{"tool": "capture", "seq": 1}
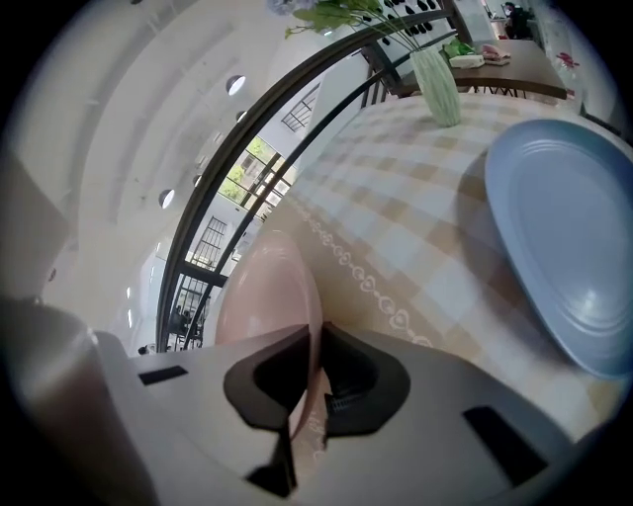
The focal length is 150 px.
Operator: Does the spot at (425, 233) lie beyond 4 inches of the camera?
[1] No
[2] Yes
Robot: 2
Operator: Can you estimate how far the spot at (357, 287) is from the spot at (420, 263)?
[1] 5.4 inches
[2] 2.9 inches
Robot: 2
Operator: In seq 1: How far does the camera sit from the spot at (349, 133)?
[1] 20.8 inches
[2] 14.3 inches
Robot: 2
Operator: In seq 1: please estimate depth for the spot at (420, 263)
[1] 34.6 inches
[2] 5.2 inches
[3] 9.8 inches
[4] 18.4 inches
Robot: 2
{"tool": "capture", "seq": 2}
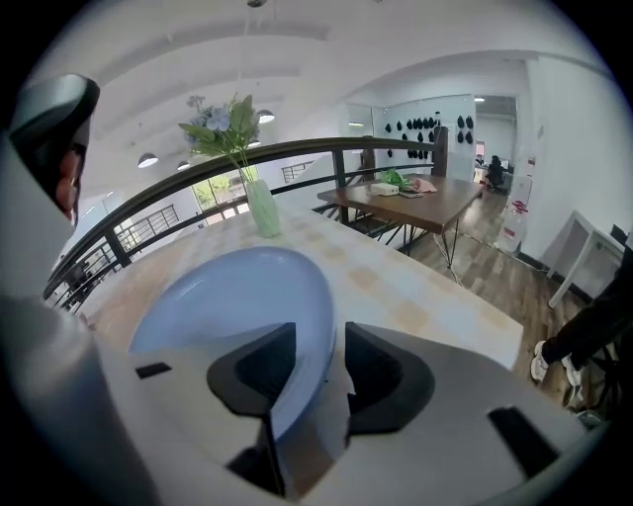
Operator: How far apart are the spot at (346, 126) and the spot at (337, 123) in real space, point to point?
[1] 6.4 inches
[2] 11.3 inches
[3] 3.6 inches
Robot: 2
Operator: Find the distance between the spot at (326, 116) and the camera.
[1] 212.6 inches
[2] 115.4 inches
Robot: 2
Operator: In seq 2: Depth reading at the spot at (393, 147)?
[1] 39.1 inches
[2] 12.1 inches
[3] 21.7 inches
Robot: 1
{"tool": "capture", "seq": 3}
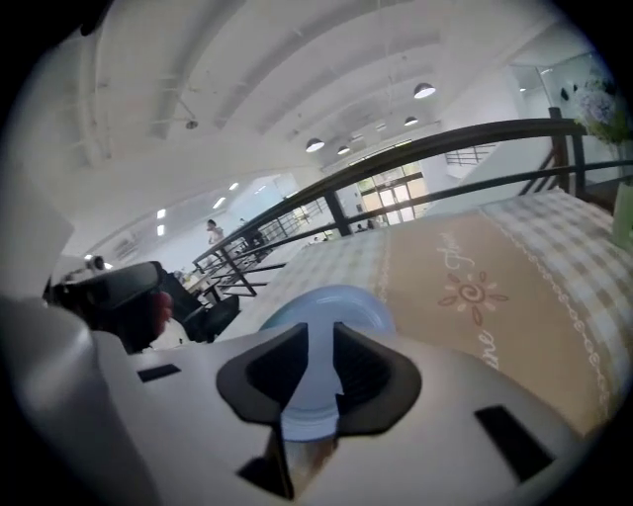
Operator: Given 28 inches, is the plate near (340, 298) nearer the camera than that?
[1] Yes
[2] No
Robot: 1
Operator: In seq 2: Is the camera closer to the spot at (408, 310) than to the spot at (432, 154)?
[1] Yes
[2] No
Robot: 1
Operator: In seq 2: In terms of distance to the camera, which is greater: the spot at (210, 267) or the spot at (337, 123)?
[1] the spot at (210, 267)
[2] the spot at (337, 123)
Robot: 2
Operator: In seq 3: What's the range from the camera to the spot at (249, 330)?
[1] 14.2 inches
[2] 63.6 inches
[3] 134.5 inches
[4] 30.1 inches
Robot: 1
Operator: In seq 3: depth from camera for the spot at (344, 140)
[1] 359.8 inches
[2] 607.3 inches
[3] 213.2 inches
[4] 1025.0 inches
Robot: 3
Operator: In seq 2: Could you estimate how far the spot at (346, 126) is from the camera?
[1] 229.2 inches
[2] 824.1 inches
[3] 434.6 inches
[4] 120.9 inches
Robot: 4
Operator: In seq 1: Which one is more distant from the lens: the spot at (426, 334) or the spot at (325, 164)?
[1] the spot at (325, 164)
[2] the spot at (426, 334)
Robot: 1
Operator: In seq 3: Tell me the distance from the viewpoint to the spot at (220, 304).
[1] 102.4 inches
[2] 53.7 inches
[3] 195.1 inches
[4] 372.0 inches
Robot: 2
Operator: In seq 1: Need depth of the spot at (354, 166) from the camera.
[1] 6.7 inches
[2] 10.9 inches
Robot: 2
